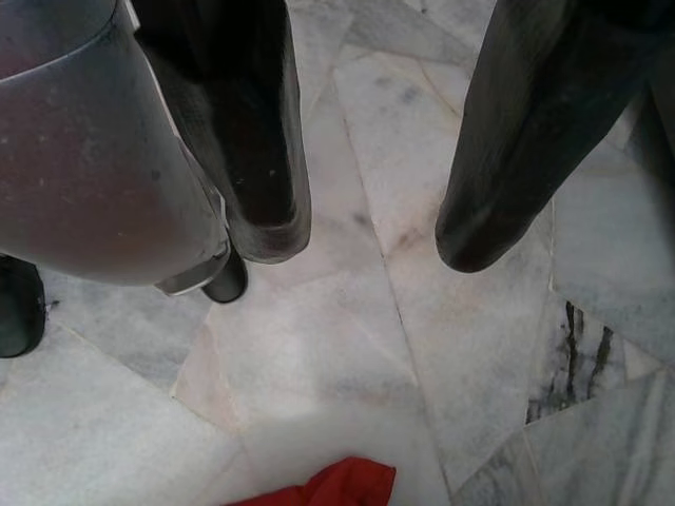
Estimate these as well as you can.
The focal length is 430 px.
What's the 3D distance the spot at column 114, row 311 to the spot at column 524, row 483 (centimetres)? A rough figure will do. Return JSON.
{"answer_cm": 63}
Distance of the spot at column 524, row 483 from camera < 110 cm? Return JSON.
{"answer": true}
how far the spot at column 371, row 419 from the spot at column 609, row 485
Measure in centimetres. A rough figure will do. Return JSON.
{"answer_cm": 35}
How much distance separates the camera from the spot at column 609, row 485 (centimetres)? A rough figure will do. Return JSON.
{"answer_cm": 60}
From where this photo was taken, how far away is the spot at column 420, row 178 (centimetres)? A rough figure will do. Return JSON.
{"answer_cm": 66}
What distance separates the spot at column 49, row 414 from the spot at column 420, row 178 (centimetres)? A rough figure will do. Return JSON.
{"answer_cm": 62}
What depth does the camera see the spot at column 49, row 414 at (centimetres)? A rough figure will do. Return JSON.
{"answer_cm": 58}
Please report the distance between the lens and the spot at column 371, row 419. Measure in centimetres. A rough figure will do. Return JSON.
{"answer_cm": 60}
